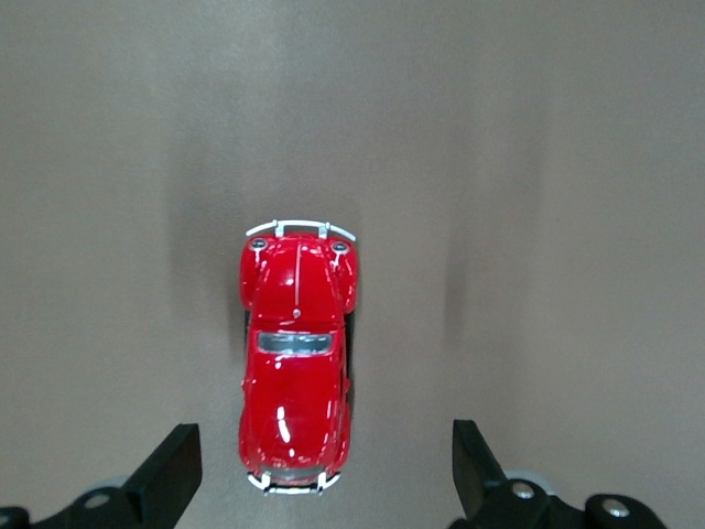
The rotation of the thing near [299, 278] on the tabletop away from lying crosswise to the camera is 88 deg.
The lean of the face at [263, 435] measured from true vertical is 73 deg.
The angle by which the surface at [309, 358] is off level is 11 deg.
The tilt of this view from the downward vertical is 9 deg.
